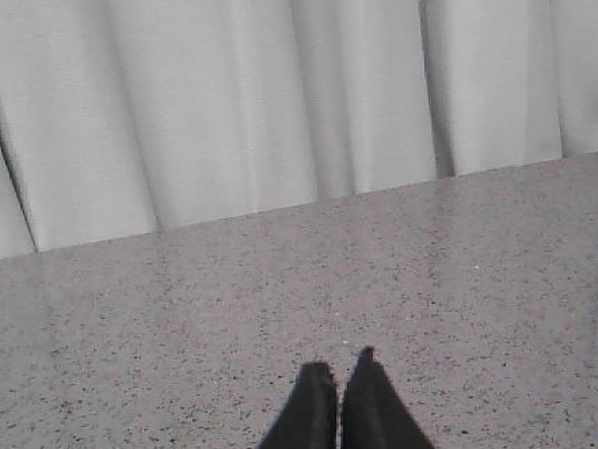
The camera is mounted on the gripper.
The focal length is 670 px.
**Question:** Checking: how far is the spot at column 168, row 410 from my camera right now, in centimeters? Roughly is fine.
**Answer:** 40

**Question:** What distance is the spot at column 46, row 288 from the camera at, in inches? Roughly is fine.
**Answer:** 22

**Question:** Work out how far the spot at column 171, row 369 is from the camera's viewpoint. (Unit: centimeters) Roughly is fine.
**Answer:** 44

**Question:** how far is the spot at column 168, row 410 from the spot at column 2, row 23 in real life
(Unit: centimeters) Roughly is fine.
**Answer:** 32

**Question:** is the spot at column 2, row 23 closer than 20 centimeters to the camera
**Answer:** nope

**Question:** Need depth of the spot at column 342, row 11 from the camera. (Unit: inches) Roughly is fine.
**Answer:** 24

